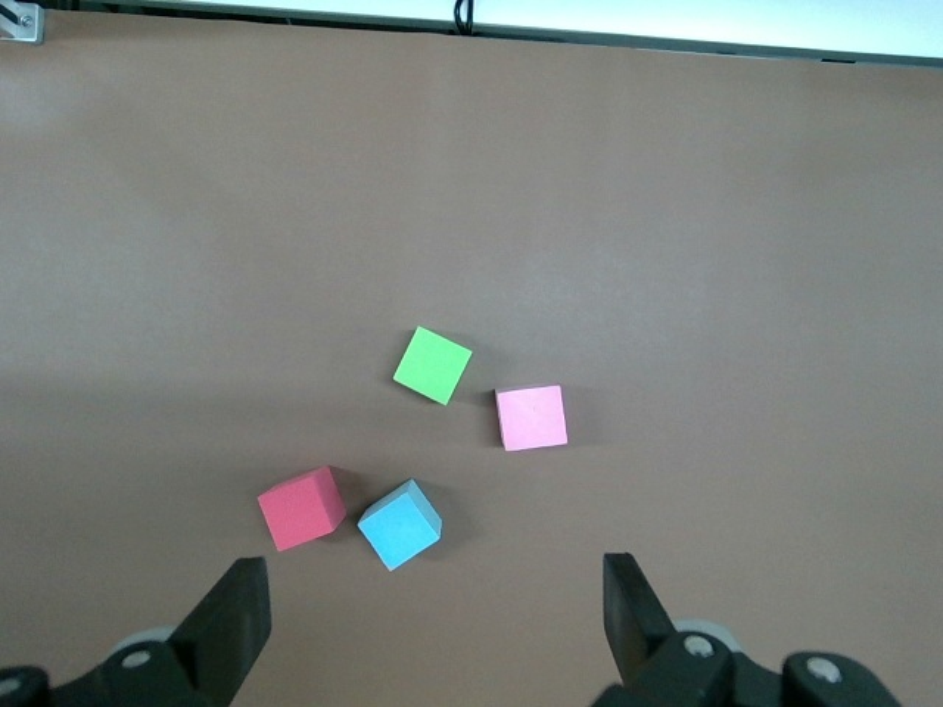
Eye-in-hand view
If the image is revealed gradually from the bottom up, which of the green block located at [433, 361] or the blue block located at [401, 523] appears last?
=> The green block.
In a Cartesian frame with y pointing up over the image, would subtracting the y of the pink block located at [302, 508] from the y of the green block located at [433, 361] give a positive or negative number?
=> Positive.
